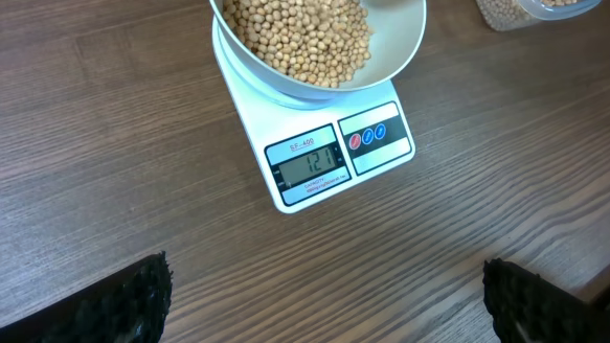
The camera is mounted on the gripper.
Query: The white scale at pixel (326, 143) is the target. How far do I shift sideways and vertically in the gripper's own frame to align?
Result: Left 0.3 inches, down 2.1 inches.
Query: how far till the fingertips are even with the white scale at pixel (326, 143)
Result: 8.3 inches.
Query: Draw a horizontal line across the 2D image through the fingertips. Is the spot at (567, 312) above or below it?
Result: Below.
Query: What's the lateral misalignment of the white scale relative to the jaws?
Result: Left 0.3 inches.
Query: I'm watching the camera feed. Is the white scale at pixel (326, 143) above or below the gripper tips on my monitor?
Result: Above.
